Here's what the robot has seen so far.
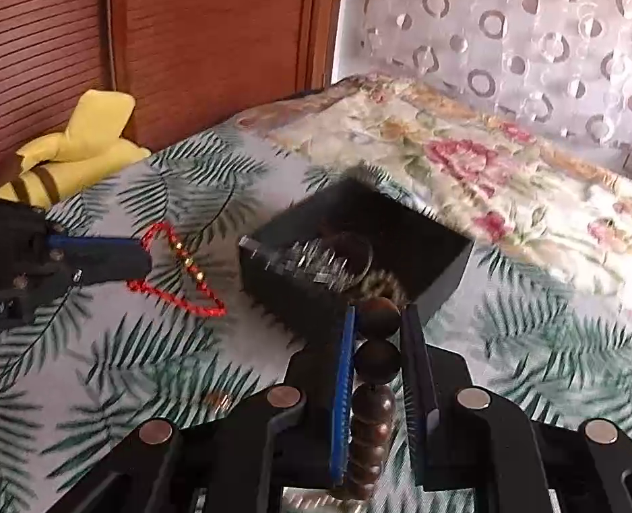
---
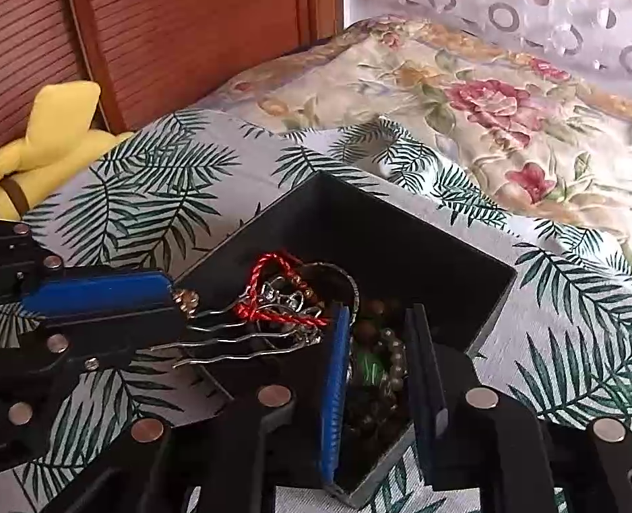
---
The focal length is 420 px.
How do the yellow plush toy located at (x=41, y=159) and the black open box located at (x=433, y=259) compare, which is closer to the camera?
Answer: The black open box.
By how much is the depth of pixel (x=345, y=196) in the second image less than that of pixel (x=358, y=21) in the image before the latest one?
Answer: 185.0 cm.
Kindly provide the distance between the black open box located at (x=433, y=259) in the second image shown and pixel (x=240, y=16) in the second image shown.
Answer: Roughly 105.3 cm.
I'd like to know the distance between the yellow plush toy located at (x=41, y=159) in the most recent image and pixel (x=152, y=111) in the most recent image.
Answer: Roughly 44.5 cm.
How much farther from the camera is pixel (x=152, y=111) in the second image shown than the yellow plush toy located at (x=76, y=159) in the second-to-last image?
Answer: 29.2 cm.
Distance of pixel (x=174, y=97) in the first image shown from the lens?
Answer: Roughly 101.1 cm.
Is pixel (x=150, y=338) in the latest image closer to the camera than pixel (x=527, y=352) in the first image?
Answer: Yes.
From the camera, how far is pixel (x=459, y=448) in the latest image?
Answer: Roughly 7.1 cm.
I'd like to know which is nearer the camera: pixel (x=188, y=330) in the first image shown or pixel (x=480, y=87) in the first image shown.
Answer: Pixel (x=188, y=330) in the first image shown.
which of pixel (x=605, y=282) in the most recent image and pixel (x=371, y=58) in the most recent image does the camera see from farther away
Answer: Pixel (x=371, y=58) in the most recent image.
